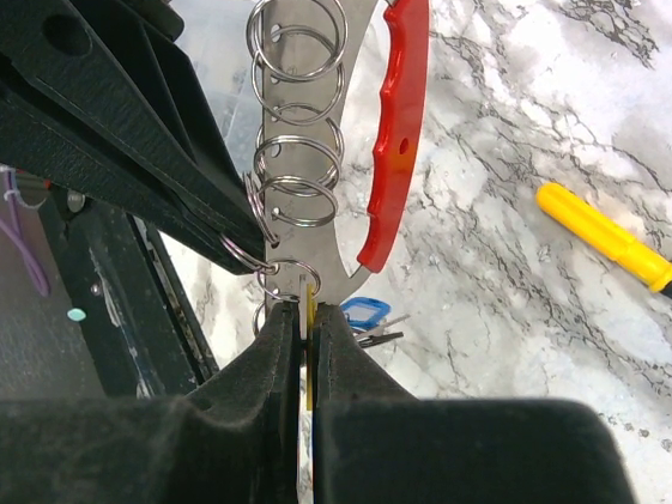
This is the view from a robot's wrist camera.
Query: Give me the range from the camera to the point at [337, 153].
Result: 14.2 centimeters.
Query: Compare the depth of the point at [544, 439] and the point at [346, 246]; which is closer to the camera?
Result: The point at [544, 439].
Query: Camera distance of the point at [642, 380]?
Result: 25.8 centimeters.
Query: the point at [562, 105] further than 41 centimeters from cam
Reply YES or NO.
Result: NO.
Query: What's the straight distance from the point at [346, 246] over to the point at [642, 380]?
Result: 20.0 centimeters.
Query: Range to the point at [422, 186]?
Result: 31.9 centimeters.
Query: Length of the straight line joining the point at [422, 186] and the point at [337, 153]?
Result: 18.7 centimeters.
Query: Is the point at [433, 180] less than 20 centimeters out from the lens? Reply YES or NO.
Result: NO.
